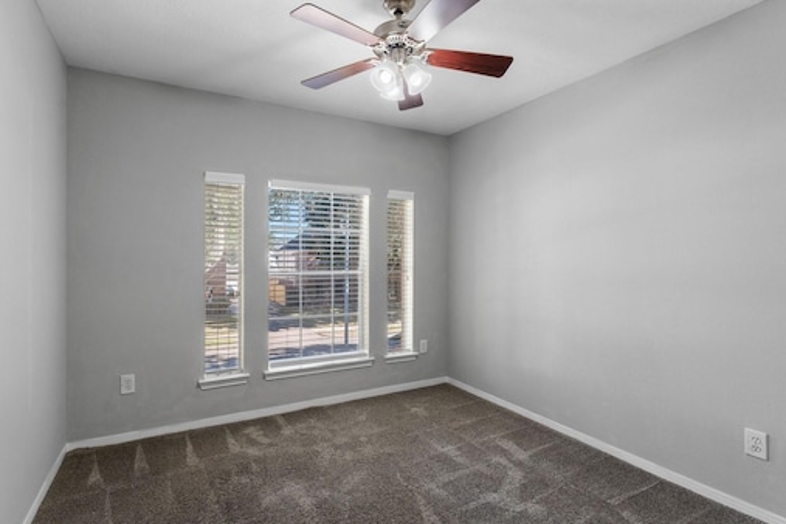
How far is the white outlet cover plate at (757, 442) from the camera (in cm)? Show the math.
Endpoints: (756, 429), (756, 458)
True size: about 14.9 cm
Apparent size = 458 - 429 = 29 px
Focal length: about 430 px
Distance = focal length * true size / apparent size = 430 * 14.9 / 29 = 220.9 cm
